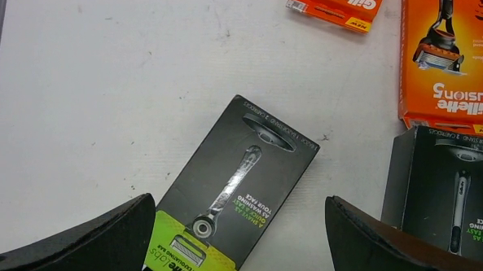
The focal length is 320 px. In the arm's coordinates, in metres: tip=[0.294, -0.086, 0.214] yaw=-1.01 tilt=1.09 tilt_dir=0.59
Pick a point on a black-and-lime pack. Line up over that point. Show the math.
Black-and-lime pack: at (245, 168)
Where the gripper would land: (254, 214)
Gap right in the image ≈ -0.009 m
Gap up in the image ≈ 0.042 m
Image right, in the arm's axes = (cos(yaw), sin(yaw)) = (cos(-1.01), sin(-1.01)) = (0.532, -0.847)
Image up, in the arm's axes = (-sin(yaw), cos(yaw)) = (0.847, 0.532)
Move = gap right × image right + gap up × image up = -0.009 × (0.532, -0.847) + 0.042 × (0.847, 0.532) = (0.031, 0.030) m
Target = tip + move = (0.294, -0.086) + (0.031, 0.030) = (0.325, -0.056) m
Length of the move = √(0.031² + 0.030²) = 0.043 m
Lined up to begin with (within 0.02 m)? 0.043 ≥ 0.02, so no
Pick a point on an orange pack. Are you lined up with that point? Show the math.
Orange pack: at (451, 59)
Where the gripper would land: (254, 214)
Gap right in the image ≈ 0.206 m
Gap up in the image ≈ 0.167 m
Image right, in the arm's axes = (cos(yaw), sin(yaw)) = (cos(-1.01), sin(-1.01)) = (0.532, -0.847)
Image up, in the arm's axes = (-sin(yaw), cos(yaw)) = (0.847, 0.532)
Move = gap right × image right + gap up × image up = 0.206 × (0.532, -0.847) + 0.167 × (0.847, 0.532) = (0.251, -0.086) m
Target = tip + move = (0.294, -0.086) + (0.251, -0.086) = (0.545, -0.172) m
Length of the move = √(0.251² + (-0.086)²) = 0.265 m
Lined up (within 0.02 m)? 0.265 ≥ 0.02, so no
